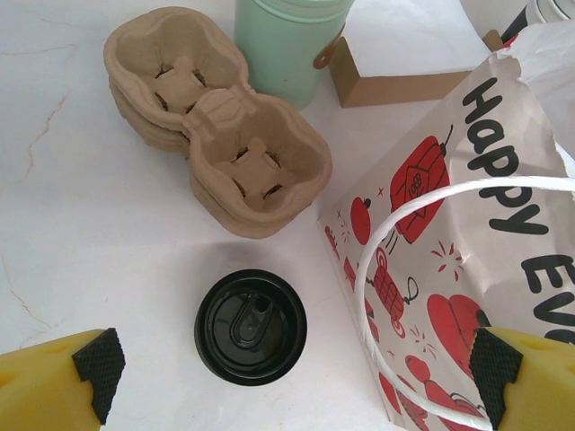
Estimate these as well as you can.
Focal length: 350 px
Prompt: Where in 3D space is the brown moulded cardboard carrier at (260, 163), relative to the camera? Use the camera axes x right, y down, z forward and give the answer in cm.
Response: (-2.5, -4.8, 33.1)

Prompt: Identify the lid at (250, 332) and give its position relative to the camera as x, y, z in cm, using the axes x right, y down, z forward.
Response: (-3.2, 9.9, 29.6)

